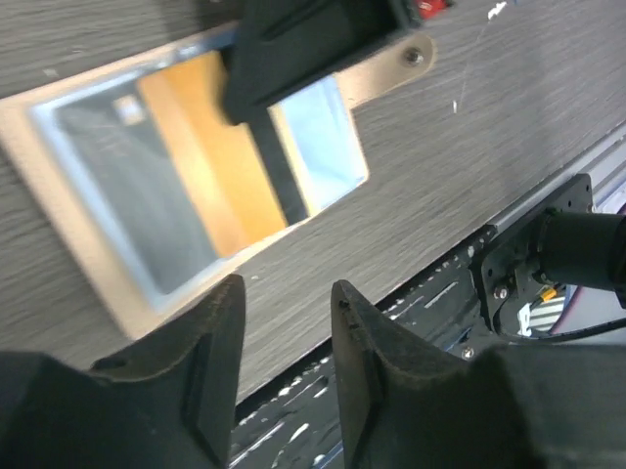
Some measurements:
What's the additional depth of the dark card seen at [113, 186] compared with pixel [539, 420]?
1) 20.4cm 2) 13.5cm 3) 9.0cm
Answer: 2
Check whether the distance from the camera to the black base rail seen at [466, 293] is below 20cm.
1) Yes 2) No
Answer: 2
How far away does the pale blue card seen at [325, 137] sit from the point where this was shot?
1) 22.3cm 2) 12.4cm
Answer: 1
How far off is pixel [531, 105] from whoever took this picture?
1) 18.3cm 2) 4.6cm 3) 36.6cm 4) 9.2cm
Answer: 3
